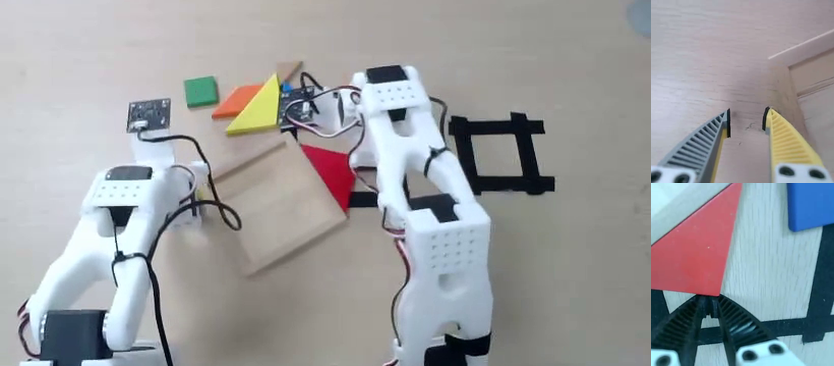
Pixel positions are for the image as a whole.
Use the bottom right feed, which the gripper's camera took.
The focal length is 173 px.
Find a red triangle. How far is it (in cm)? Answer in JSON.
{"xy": [691, 258], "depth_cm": 10.6}
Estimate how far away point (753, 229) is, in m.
0.100
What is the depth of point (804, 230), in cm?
10.2
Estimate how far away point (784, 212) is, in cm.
9.6
